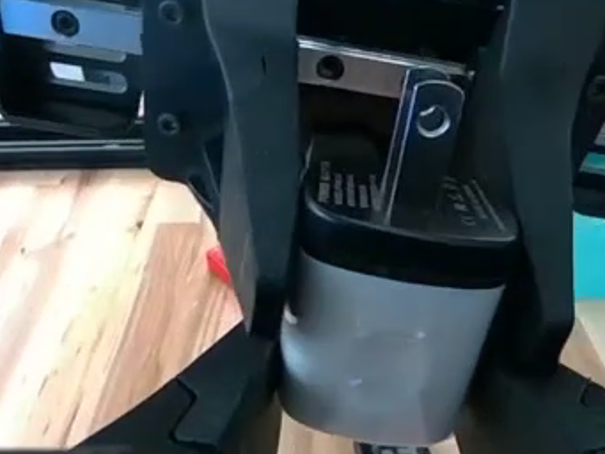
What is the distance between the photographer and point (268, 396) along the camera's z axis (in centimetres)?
8.6

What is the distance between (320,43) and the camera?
0.13 metres

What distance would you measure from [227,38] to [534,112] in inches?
2.14

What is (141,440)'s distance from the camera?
0.06 metres

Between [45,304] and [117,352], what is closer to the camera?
[117,352]

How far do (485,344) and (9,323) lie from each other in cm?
36.9

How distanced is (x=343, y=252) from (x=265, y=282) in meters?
0.01

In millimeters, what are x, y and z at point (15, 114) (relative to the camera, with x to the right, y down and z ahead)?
(-72, -28, 145)

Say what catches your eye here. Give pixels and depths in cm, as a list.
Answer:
- block (394, 320): 7.6 cm

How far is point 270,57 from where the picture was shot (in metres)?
0.10

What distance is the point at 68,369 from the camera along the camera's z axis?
0.34 meters

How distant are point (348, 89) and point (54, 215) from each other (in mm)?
413

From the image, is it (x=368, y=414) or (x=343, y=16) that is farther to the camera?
(x=343, y=16)

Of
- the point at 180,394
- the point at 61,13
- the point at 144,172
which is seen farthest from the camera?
the point at 144,172

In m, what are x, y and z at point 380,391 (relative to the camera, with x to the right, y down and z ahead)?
(0.011, 0.023, 0.079)

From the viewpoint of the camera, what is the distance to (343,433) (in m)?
0.08

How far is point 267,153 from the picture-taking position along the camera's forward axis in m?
0.08

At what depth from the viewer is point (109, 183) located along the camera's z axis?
20.45 inches
